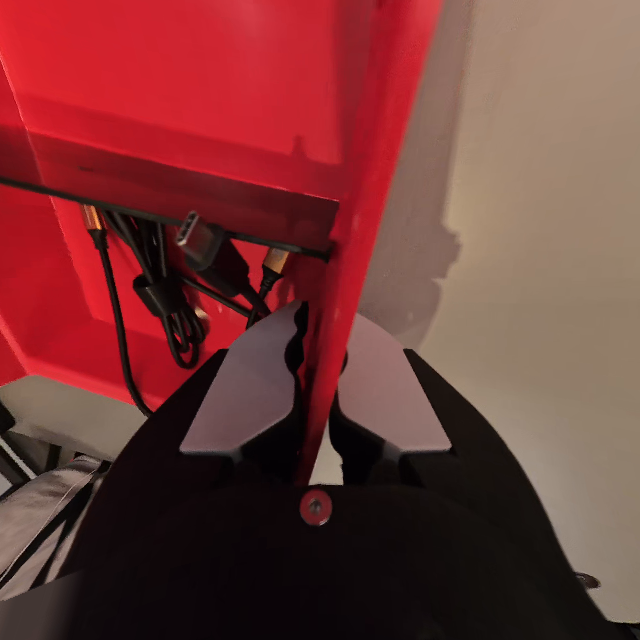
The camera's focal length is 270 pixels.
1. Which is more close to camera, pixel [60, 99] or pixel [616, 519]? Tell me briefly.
Should be pixel [60, 99].
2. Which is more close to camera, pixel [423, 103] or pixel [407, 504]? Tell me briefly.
Should be pixel [407, 504].
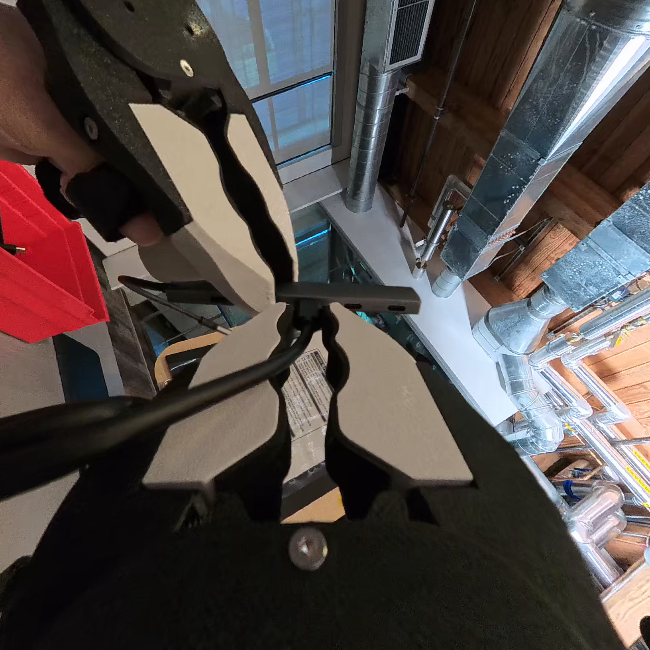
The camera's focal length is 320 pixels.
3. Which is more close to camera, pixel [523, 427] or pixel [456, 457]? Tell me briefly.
Should be pixel [456, 457].
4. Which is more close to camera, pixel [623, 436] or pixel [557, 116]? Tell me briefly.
Should be pixel [557, 116].
